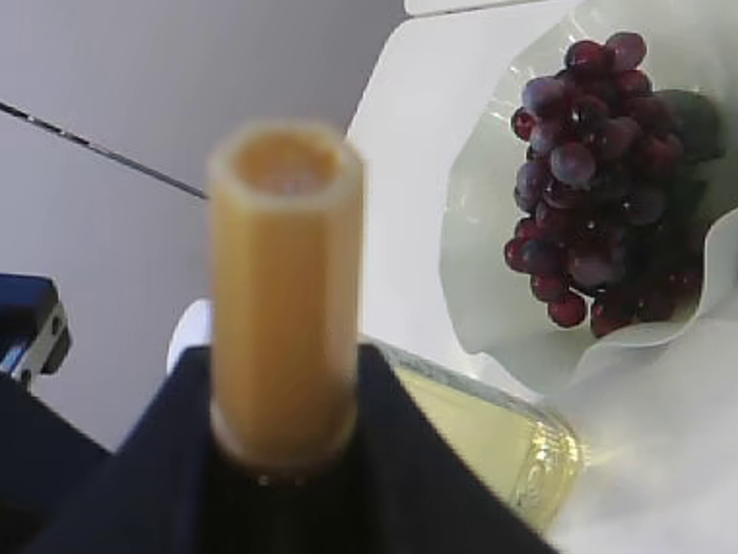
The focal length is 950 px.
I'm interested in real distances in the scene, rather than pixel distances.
Euclidean distance the spot at (525,253) to the spot at (101,242): 775 millimeters
the spot at (327,150) depth (from camera): 82 millimeters
point-to-point distance the spot at (327,150)–the spot at (257,146): 6 millimeters
viewer distance to the spot at (30,228): 1094 millimeters
front-most of the spot at (368,189), the spot at (257,146): The spot at (257,146)
distance camera to the spot at (525,253): 472 millimeters
